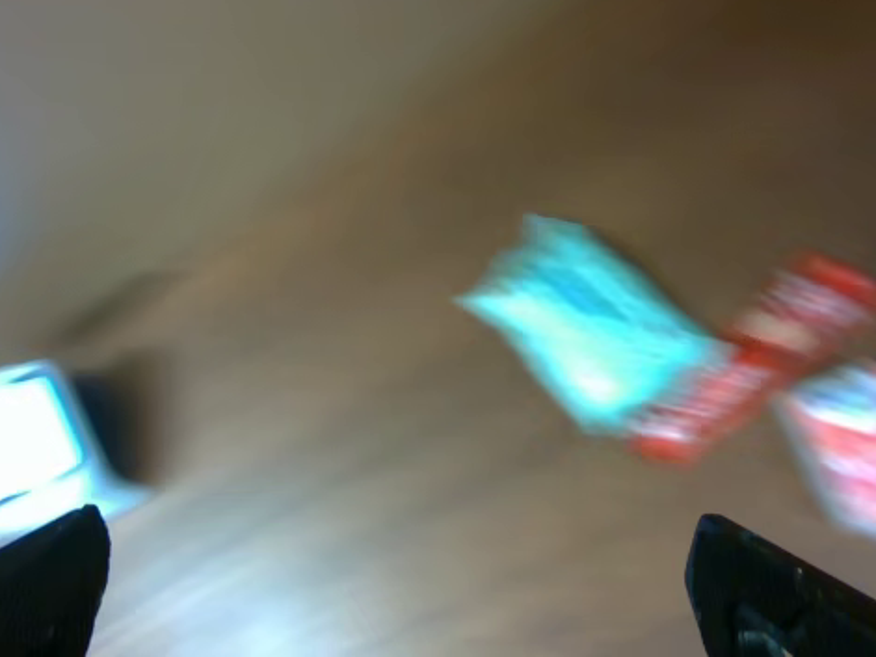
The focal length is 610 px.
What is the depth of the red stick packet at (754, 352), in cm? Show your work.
Real size ≈ 16.0 cm
Edge pixels: (634, 446), (858, 273)
Apparent size = sqrt((858 - 634)^2 + (446 - 273)^2) = 283 px
Depth = focal length * real size / apparent size = 610 * 16.0 / 283 = 34.5 cm
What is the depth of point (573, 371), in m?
0.359
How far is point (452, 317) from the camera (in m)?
0.419
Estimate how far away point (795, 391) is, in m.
0.336
